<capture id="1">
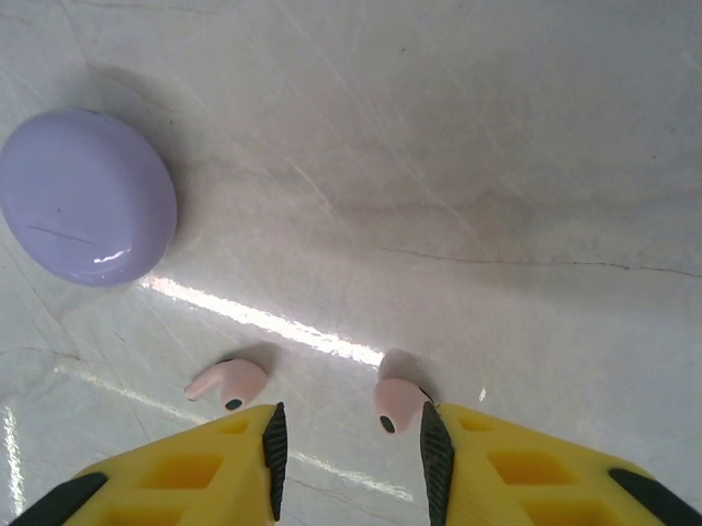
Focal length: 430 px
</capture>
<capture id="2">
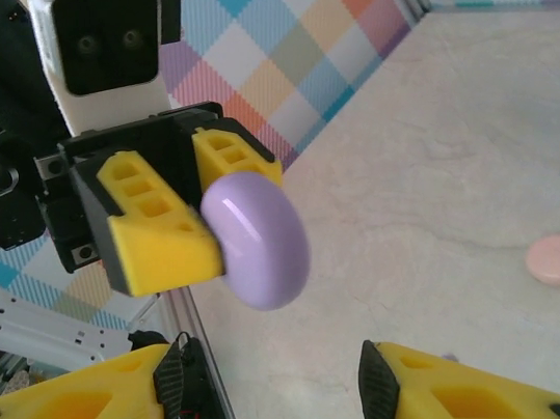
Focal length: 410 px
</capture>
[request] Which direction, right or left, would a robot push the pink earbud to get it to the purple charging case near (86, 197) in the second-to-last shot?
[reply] Left
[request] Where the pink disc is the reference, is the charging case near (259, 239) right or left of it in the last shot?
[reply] Left
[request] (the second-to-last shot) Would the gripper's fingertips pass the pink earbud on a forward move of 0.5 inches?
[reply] No
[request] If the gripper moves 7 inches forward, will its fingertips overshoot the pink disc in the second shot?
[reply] No
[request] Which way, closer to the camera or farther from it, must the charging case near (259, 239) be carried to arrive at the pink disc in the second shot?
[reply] Farther
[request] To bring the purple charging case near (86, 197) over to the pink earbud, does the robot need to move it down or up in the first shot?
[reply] Down
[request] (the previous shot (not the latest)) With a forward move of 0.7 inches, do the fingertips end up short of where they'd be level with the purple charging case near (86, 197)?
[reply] Yes
